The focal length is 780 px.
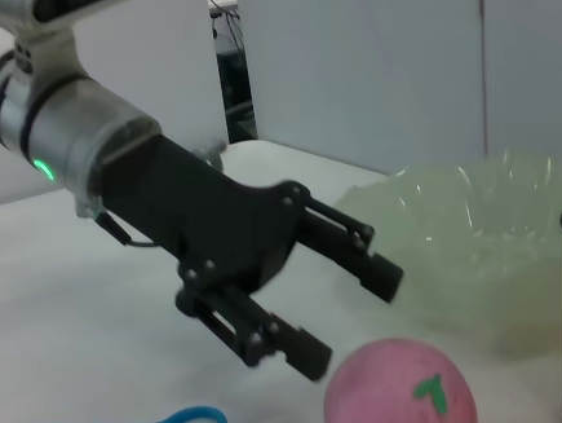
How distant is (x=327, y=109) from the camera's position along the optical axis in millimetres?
833

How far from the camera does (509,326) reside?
1.500 feet

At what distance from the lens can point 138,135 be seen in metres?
0.380

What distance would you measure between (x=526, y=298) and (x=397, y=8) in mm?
349

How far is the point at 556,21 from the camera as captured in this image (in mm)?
559

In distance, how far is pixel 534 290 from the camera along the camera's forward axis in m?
0.426

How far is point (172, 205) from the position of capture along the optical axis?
0.362m

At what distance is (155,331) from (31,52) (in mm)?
217

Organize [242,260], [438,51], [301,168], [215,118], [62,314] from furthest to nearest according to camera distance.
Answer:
[215,118], [301,168], [438,51], [62,314], [242,260]

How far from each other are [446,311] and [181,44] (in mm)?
569

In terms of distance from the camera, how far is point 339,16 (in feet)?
2.522

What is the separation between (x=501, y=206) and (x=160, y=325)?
0.865 ft

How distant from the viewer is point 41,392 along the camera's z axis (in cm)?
46.1

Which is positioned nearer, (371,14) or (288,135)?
(371,14)

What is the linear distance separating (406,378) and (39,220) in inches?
21.34

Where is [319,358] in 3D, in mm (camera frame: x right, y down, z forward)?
(17, 64, 336)

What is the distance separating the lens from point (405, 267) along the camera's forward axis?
1.483ft

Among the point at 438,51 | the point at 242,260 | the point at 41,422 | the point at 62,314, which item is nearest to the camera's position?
the point at 242,260

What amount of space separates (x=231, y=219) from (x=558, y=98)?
1.057 ft

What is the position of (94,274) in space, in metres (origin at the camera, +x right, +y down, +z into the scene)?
(-0.149, 0.051, 0.624)

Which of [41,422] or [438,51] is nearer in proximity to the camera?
[41,422]

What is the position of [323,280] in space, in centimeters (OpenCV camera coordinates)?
(3.1, 5.0, 56.4)

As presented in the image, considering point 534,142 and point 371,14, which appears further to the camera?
point 371,14
